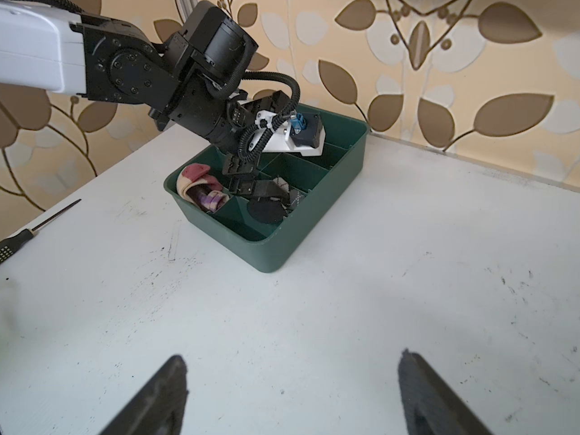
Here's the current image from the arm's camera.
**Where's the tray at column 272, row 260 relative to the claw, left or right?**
Left

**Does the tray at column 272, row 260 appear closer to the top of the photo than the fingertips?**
Yes

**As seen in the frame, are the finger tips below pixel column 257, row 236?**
Yes

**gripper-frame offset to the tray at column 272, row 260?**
Left: 2.6 cm, down: 18.2 cm, forward: 29.1 cm

